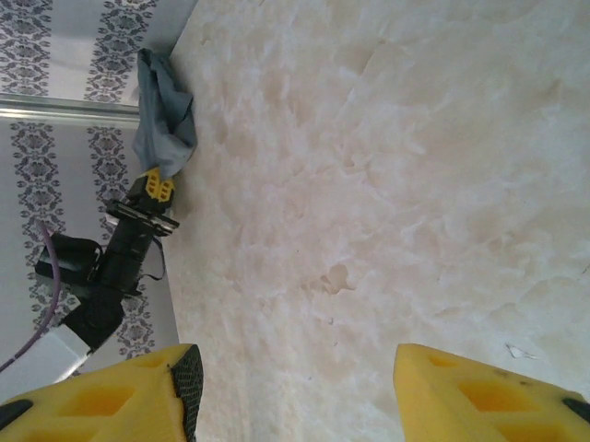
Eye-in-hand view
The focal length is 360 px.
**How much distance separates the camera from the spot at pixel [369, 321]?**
12.5 in

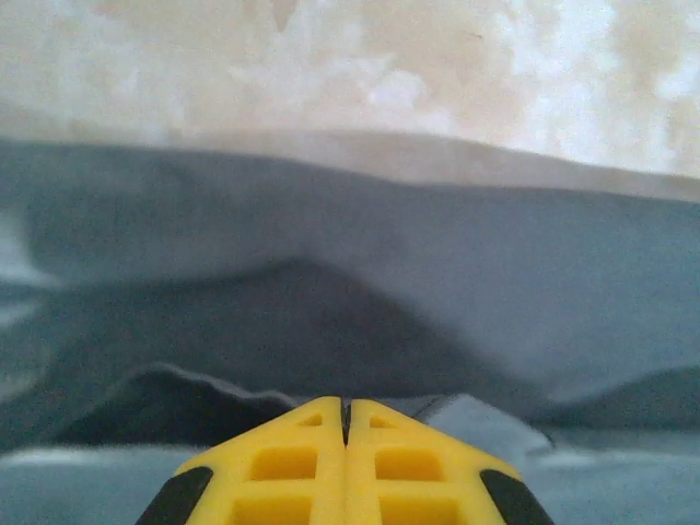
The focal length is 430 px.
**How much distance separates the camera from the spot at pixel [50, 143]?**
5.5 in

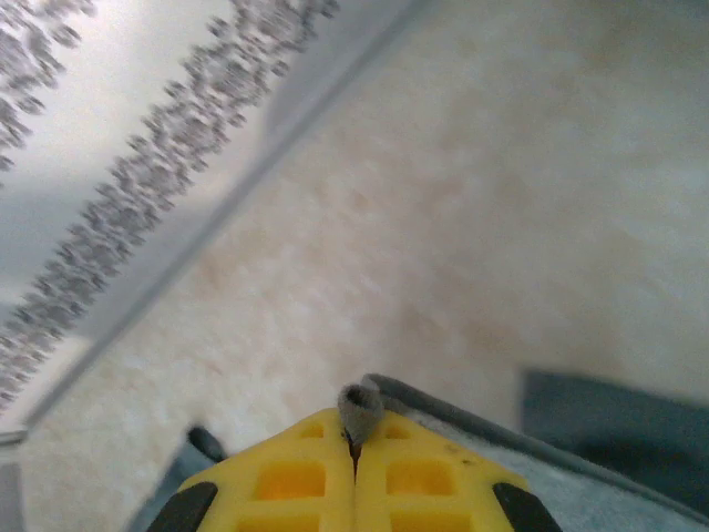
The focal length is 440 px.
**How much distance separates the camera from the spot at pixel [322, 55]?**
14.0 in

